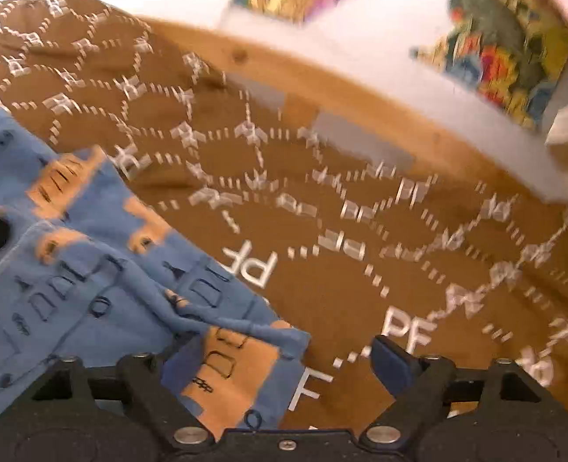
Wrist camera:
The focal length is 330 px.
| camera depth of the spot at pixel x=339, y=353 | 0.16m |
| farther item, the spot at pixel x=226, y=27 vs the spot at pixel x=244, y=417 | the spot at pixel x=226, y=27 |
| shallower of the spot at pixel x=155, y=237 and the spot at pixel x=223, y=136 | the spot at pixel x=155, y=237 |
